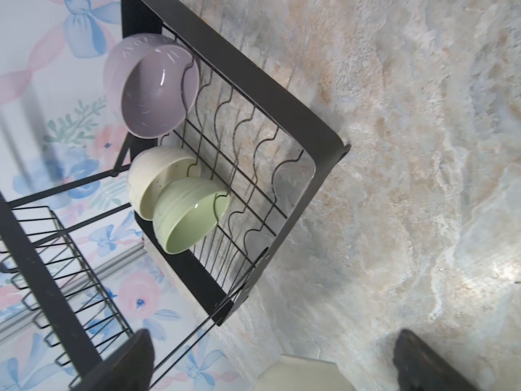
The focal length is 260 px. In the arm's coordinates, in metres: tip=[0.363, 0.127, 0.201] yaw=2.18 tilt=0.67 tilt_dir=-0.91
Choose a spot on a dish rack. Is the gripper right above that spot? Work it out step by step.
Dish rack: pixel (261, 144)
Going straight down, the gripper lands at: (416, 171)
Error right in the picture ≈ -0.183 m
Error up in the picture ≈ -0.012 m, after correcting for the viewing angle (in raw pixels, the point is above the landing spot)
Picture right, in the arm's axes = (cos(yaw), sin(yaw)) = (cos(2.18), sin(2.18)) = (-0.572, 0.820)
Picture up, in the arm's axes = (-sin(yaw), cos(yaw)) = (-0.820, -0.572)
Move = error right × picture right + error up × picture up = -0.183 × (-0.572, 0.820) + (-0.012) × (-0.820, -0.572) = (0.115, -0.143) m
Target = tip + move = (0.363, 0.127) + (0.115, -0.143) = (0.478, -0.016) m
Distance to move = √(0.115² + (-0.143)²) = 0.184 m
Lined up (within 0.02 m)? 0.184 ≥ 0.02, so no
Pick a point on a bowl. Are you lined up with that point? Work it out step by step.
Bowl: pixel (192, 203)
Going straight down, the gripper lands at: (416, 171)
Error right in the picture ≈ -0.225 m
Error up in the picture ≈ -0.071 m
Picture right, in the arm's axes = (cos(yaw), sin(yaw)) = (cos(2.18), sin(2.18)) = (-0.572, 0.820)
Picture up, in the arm's axes = (-sin(yaw), cos(yaw)) = (-0.820, -0.572)
Move = error right × picture right + error up × picture up = -0.225 × (-0.572, 0.820) + (-0.071) × (-0.820, -0.572) = (0.187, -0.144) m
Target = tip + move = (0.363, 0.127) + (0.187, -0.144) = (0.550, -0.017) m
Distance to move = √(0.187² + (-0.144)²) = 0.236 m
Lined up (within 0.02 m)? 0.236 ≥ 0.02, so no
